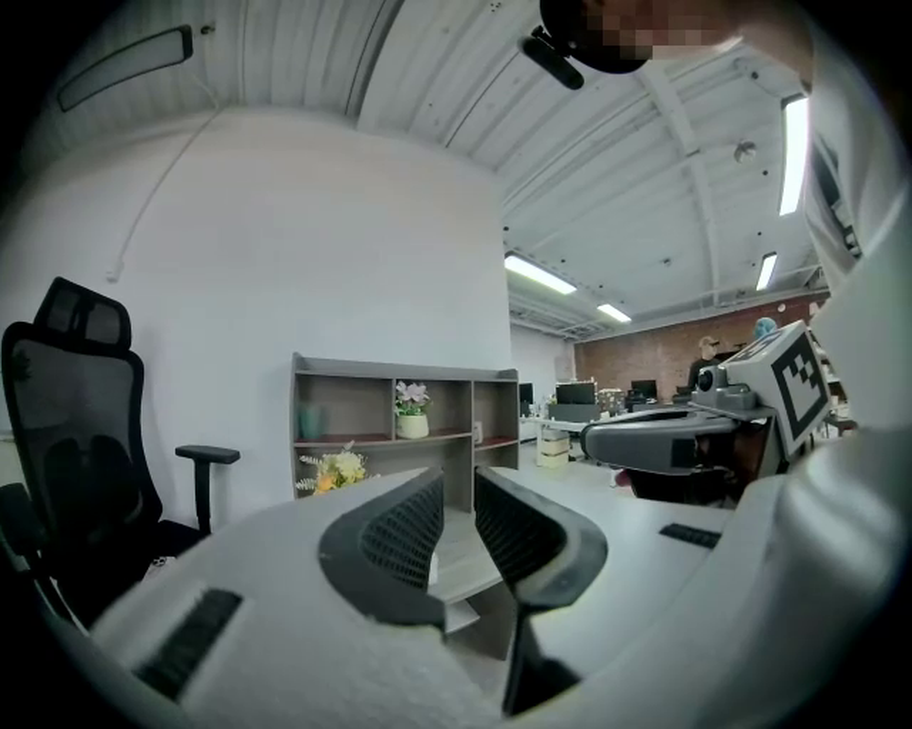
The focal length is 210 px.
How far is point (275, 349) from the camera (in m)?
0.605
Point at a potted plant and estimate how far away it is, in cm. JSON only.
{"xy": [413, 399], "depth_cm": 67.9}
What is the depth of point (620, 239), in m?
1.899
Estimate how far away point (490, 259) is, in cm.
114.5
